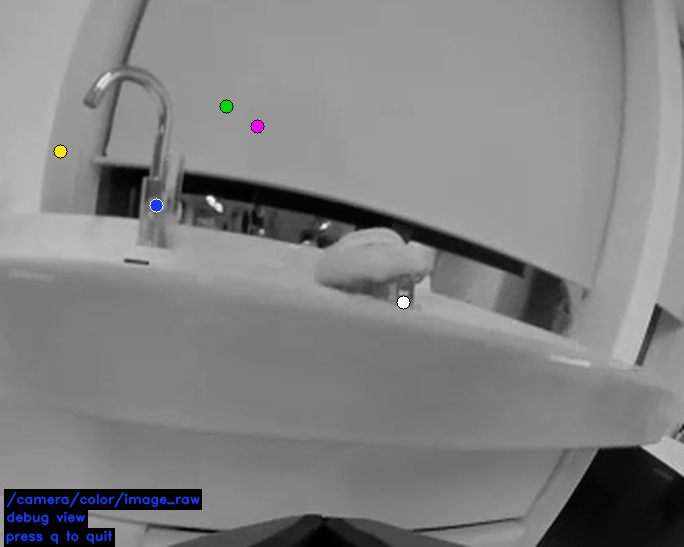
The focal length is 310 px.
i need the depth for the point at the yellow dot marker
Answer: 19.8 inches
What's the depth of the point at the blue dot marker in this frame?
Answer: 17.0 inches
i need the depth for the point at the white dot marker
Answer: 19.0 inches
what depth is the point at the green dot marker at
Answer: 27.5 inches
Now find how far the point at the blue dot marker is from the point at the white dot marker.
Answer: 15.9 inches
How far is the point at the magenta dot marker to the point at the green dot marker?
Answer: 3.5 inches
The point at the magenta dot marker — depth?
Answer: 28.4 inches
